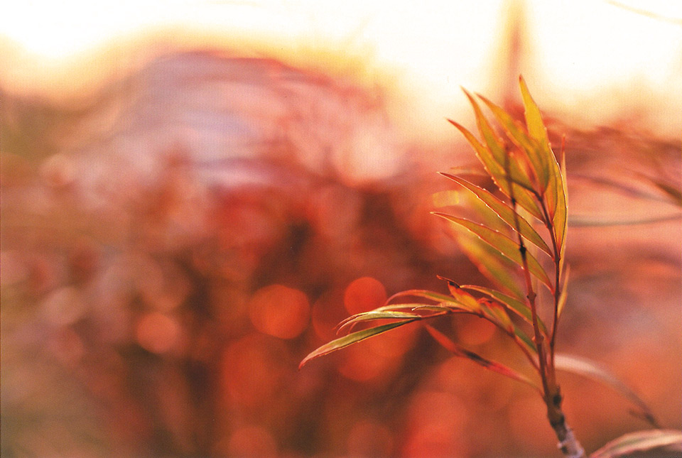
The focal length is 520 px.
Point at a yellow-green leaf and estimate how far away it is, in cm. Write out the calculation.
Pixel: (501, 246)
Edges: (433, 212), (553, 287)
Apparent size = sqrt((553 - 433)^2 + (287 - 212)^2) = 142 px
True size: about 5.5 cm
Depth = focal length * true size / apparent size = 520 * 5.5 / 142 = 20.1 cm
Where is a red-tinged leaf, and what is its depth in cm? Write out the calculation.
Pixel: (352, 339)
Edges: (298, 365), (416, 318)
Apparent size = sqrt((416 - 298)^2 + (365 - 318)^2) = 127 px
True size: about 4.7 cm
Depth = focal length * true size / apparent size = 520 * 4.7 / 127 = 19.2 cm
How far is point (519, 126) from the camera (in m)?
0.171
